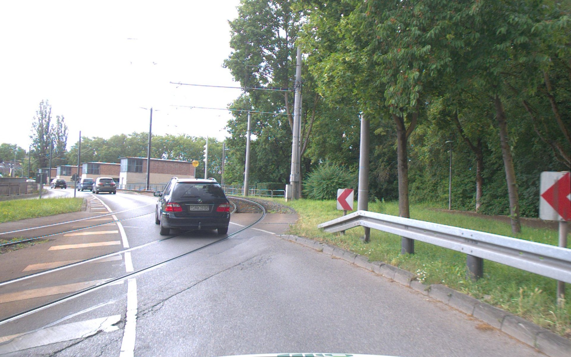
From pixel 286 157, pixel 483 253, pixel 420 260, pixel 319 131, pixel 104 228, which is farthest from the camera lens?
pixel 286 157

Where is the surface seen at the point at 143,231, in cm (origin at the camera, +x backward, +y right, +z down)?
(-1352, -412, 148)

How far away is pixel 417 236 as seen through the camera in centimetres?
767

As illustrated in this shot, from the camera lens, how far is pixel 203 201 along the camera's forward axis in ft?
38.4

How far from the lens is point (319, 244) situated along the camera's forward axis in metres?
10.4

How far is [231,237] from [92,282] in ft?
18.8

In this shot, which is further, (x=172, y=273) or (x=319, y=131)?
(x=319, y=131)

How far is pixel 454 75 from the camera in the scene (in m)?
10.9

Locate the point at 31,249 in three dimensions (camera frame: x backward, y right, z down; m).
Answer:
(-9.92, -5.35, 1.46)

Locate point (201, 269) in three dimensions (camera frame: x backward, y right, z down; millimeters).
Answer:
(-7893, -1453, 1466)

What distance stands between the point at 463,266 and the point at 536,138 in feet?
52.1

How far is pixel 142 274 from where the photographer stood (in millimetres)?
7532

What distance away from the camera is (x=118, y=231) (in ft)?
43.3

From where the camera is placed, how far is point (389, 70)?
1012 centimetres

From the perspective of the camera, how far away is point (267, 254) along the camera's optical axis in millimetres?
9666

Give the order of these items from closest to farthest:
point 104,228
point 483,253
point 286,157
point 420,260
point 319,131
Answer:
point 483,253, point 420,260, point 104,228, point 319,131, point 286,157

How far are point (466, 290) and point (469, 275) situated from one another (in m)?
0.35

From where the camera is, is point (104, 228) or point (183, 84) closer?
point (104, 228)

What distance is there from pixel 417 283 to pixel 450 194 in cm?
2413

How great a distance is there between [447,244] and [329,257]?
296cm

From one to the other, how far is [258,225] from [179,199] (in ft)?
14.0

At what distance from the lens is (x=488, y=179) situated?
89.2 feet

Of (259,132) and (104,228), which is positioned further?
(259,132)
